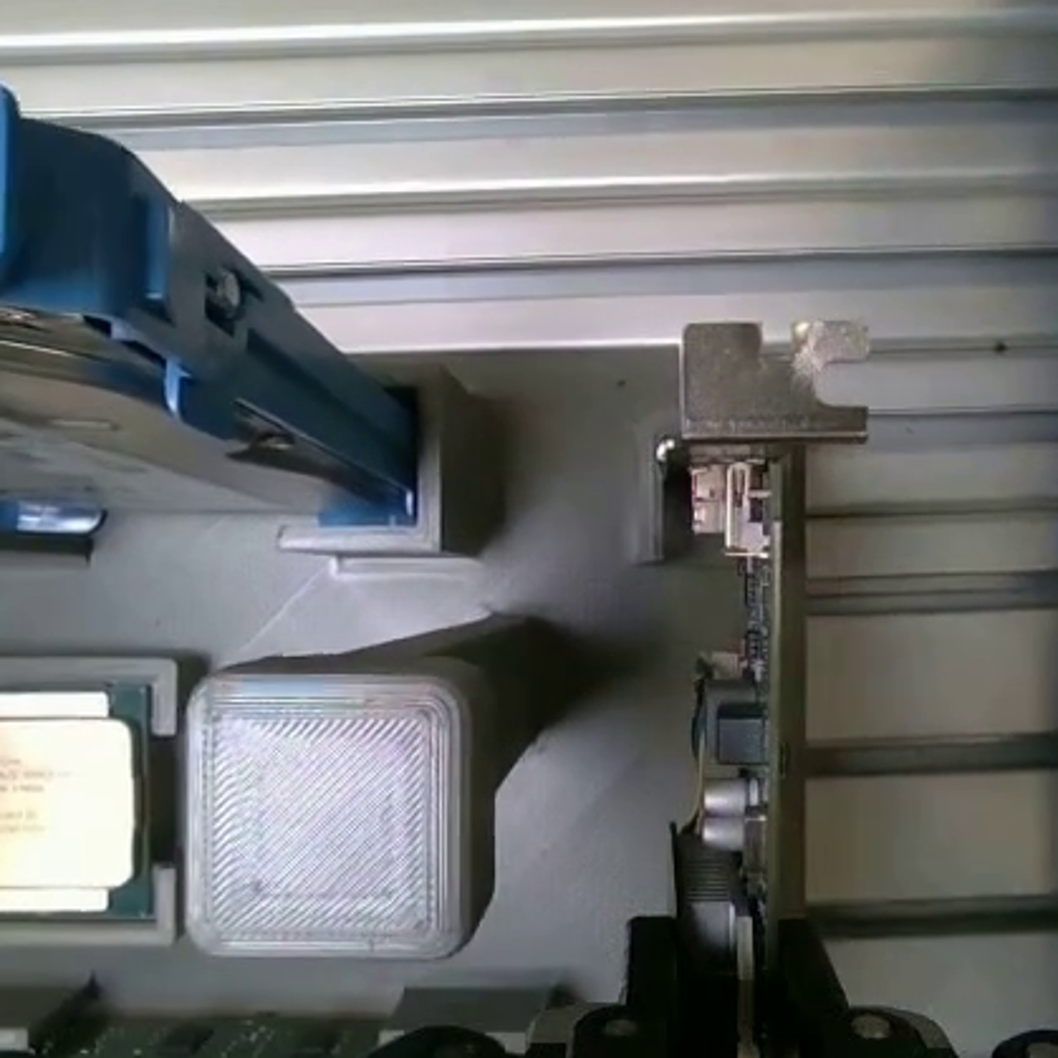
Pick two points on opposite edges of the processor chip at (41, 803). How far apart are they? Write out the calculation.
Real size ~ 3.6 cm
Edges: (41, 720), (41, 887)
Apparent size = 887 - 720 = 167 px
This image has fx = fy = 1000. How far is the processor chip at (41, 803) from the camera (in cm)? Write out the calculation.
Distance from the camera = focal length * real size / apparent size = 1000 * 3.6 / 167 = 21.6 cm
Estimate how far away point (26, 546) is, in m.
0.219
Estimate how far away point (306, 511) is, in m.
0.210
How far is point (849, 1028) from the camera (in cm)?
10.6
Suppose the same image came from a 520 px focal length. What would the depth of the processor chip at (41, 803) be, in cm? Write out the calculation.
Distance from the camera = focal length * real size / apparent size = 520 * 3.6 / 167 = 11.2 cm
